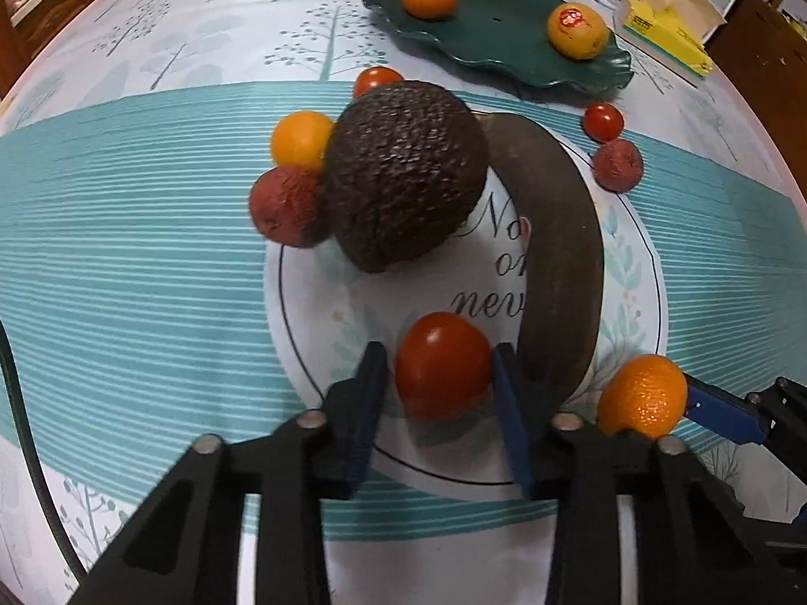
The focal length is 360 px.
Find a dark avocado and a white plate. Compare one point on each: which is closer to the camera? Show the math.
Dark avocado: at (404, 173), depth: about 10.5 cm
White plate: at (627, 242), depth: about 18.0 cm
Comparison: 10.5 < 18.0
Answer: dark avocado
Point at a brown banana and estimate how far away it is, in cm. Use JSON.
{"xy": [558, 242], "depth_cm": 13.2}
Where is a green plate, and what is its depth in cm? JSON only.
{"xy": [494, 27], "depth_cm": 24.7}
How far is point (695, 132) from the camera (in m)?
0.272
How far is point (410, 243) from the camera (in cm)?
11.6
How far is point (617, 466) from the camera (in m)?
0.063
